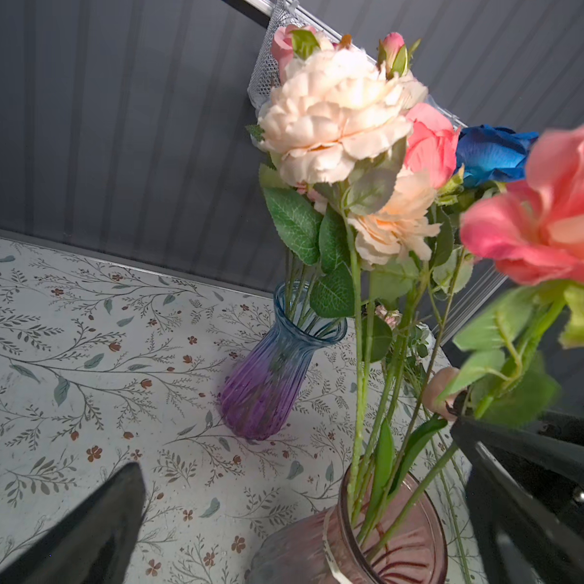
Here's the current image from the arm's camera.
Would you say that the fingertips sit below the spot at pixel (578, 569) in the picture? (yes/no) no
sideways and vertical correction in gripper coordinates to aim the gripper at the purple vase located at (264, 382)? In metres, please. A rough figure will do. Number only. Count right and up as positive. [-0.05, -0.20]
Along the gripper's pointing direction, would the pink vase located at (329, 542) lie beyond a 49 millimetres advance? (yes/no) yes
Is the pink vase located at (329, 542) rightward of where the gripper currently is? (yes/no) yes
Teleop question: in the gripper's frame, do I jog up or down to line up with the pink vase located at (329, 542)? down
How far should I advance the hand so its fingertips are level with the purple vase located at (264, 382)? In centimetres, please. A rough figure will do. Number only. 27
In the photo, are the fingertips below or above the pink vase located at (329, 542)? above
